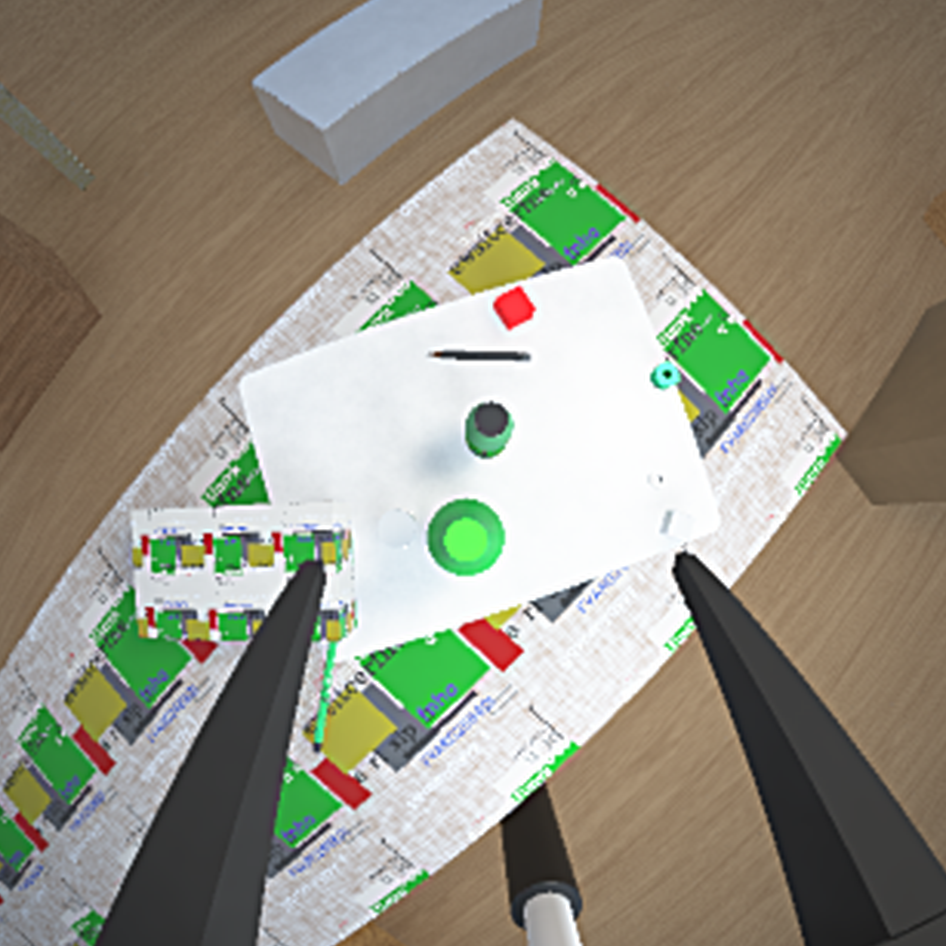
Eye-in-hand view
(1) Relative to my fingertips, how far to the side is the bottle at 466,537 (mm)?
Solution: Left 3mm.
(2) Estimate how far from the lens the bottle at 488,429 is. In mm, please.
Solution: 490mm.
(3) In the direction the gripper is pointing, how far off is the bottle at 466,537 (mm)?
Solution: 246mm.
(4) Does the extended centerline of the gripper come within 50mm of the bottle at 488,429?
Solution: No.
